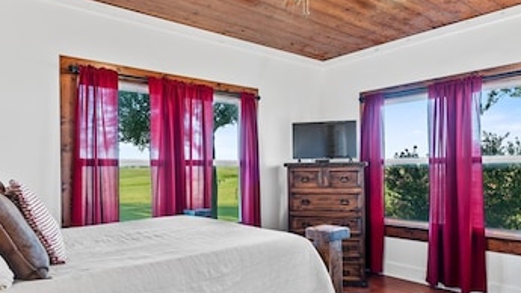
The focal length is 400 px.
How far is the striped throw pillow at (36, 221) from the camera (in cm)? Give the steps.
Edges: (13, 179), (65, 262)
Physical size ~ 42.2 cm
Apparent size = sqrt((65 - 13)**2 + (262 - 179)**2) = 98 px
Depth = focal length * physical size / apparent size = 400 * 42.2 / 98 = 172.2 cm
